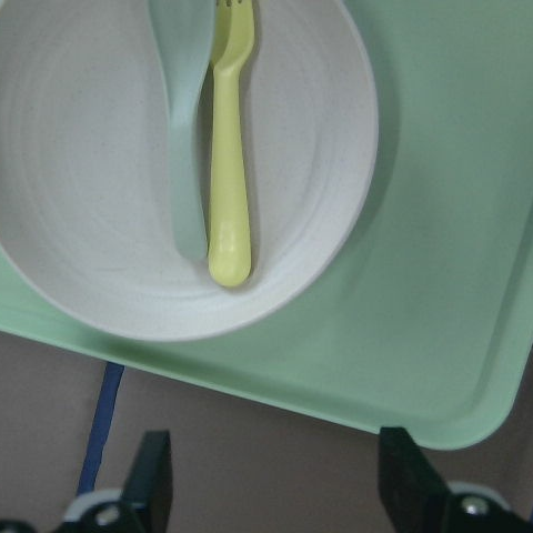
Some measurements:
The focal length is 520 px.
### In which lateral direction, left or right, does the tray at pixel (455, 279) sit relative to the gripper?
The answer is right.

### find the forward offset of the tray at pixel (455, 279) from the fingertips along the tool axis
A rough figure will do.
The tray at pixel (455, 279) is 11 centimeters ahead.

